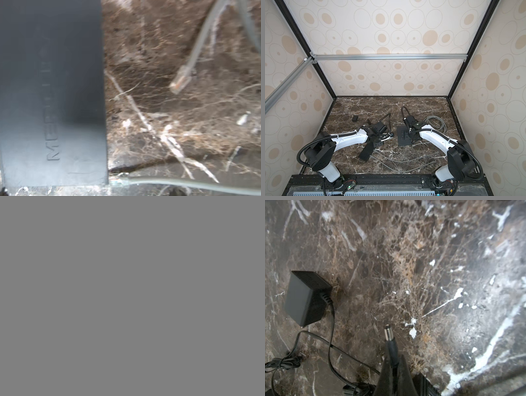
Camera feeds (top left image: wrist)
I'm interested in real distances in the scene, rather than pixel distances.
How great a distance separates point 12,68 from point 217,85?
0.190 m

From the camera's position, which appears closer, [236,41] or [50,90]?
[50,90]

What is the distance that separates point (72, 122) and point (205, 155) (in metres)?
0.139

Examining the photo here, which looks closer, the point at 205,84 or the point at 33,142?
the point at 33,142

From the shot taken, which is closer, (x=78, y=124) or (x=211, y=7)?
(x=78, y=124)

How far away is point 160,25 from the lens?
170mm

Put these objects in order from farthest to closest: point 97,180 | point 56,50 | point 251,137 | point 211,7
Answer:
point 251,137 → point 211,7 → point 97,180 → point 56,50

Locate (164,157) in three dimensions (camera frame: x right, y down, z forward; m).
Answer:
(0.033, 0.058, 0.183)

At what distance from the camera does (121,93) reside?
0.169 metres

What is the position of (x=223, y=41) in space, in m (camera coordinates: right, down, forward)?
(0.082, -0.049, 0.182)

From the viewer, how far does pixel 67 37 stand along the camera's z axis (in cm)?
13.0

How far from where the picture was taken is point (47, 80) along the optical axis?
0.129m

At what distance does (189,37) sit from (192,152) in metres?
0.106

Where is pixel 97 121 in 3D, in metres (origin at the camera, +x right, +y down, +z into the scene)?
(-0.029, 0.019, 0.144)

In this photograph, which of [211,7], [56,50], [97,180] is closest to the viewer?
[56,50]

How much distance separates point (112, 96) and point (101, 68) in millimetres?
36

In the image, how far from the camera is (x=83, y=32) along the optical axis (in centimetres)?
13.3

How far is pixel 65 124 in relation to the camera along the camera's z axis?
13.7 cm

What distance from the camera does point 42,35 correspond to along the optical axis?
0.125 meters

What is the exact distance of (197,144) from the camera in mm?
188

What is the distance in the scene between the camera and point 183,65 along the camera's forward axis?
0.539ft

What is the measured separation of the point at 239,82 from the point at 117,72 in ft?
0.383
